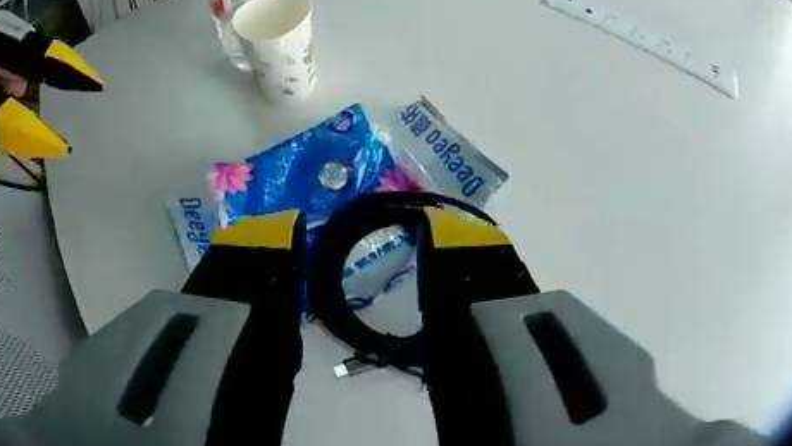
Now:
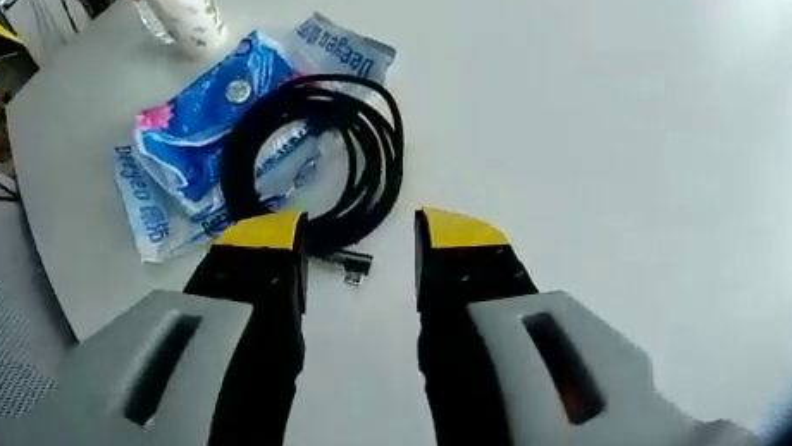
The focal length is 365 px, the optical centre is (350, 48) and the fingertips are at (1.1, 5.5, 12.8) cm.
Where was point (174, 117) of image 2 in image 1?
[253, 181]
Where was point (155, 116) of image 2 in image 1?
[231, 174]
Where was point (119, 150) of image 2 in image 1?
[184, 203]
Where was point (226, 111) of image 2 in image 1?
[318, 195]
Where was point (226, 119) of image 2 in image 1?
[317, 206]
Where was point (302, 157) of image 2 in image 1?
[394, 265]
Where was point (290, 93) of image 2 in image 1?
[395, 202]
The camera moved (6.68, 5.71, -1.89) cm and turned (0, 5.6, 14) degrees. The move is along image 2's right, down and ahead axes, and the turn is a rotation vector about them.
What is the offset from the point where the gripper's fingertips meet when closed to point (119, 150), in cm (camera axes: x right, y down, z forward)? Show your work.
Match in image 1: (184, 203)
Lens distortion: too large to triangulate
Depth ≈ 22.4 cm
Right of the camera ≈ -17.2 cm
Down from the camera ≈ 7.6 cm
From the fingertips = (right, down, depth) - fingertips = (-17.2, 7.6, 22.4) - (1.1, 5.5, 12.8) = (-18.3, 2.1, 9.6) cm
Between the fingers? no
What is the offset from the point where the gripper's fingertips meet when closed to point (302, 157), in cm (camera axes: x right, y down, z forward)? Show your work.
Match in image 1: (394, 265)
Lens distortion: too large to triangulate
Depth ≈ 21.0 cm
Right of the camera ≈ -2.9 cm
Down from the camera ≈ 6.5 cm
From the fingertips = (right, down, depth) - fingertips = (-2.9, 6.5, 21.0) - (1.1, 5.5, 12.8) = (-4.0, 1.0, 8.2) cm
Between the fingers? no
